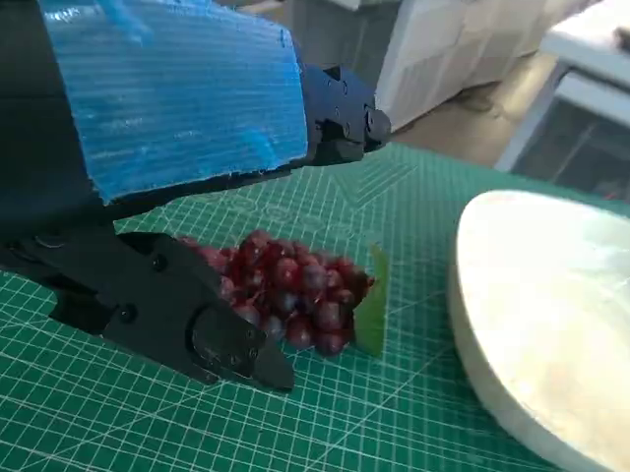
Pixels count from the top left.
depth from camera for pixel (x=595, y=243)
33.6 cm
I want to know how far the grapes seen at (x=285, y=294) is from pixel (x=254, y=392).
5.8 cm
what depth is pixel (x=290, y=437) at
20.6 cm
Work out how far the grapes seen at (x=285, y=294) is from the camera's viewpoint.
23.1 cm
Is pixel (x=351, y=419) in excess of 40 cm from the lens? Answer yes or no.
No
If I'm looking through this camera, how far away is pixel (x=511, y=364)?
26.5 cm
Please compute the straight-line distance between pixel (x=351, y=419) and pixel (x=297, y=389).
3.5 cm
